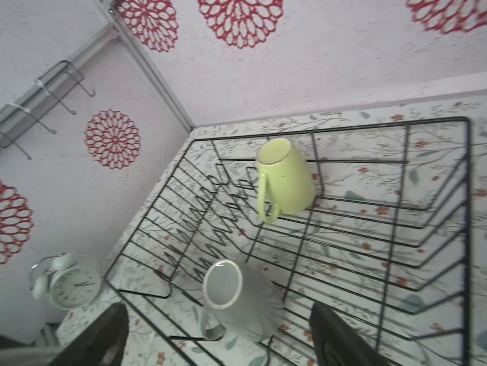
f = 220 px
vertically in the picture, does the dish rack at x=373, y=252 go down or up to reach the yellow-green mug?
up
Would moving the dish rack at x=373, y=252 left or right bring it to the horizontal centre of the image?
left
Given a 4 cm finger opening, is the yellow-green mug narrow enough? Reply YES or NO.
NO
